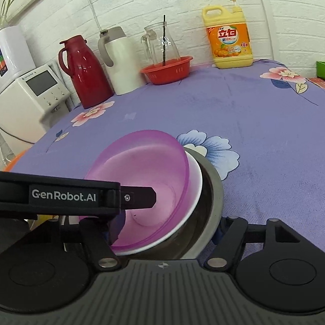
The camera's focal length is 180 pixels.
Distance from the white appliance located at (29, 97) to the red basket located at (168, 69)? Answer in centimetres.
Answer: 58 cm.
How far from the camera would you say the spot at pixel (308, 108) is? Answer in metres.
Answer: 0.24 m.
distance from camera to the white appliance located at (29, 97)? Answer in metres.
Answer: 0.60 m.
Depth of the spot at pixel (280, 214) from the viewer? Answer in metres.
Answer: 0.13 m.
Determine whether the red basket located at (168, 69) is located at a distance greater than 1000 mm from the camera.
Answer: No.
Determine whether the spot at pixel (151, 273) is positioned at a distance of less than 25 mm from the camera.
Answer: No.
